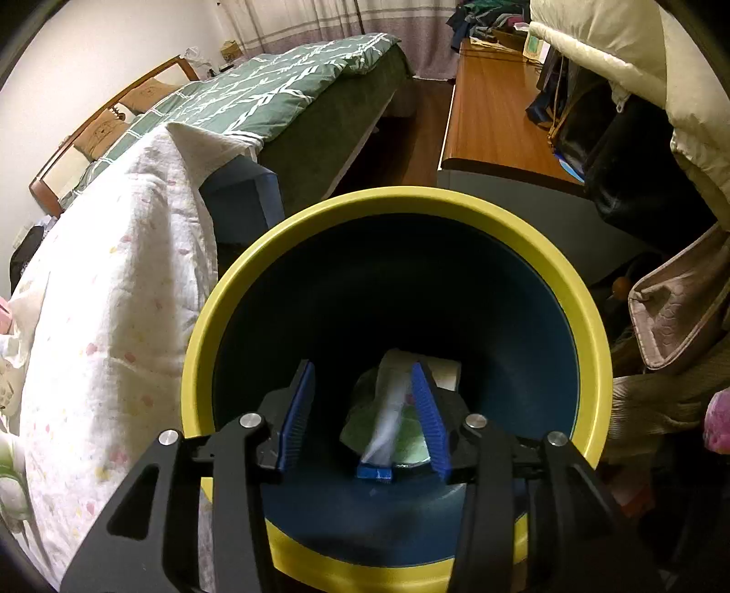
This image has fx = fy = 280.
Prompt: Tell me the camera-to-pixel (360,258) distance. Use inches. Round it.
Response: 8

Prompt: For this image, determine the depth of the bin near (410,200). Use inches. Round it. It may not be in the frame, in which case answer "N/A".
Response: 7

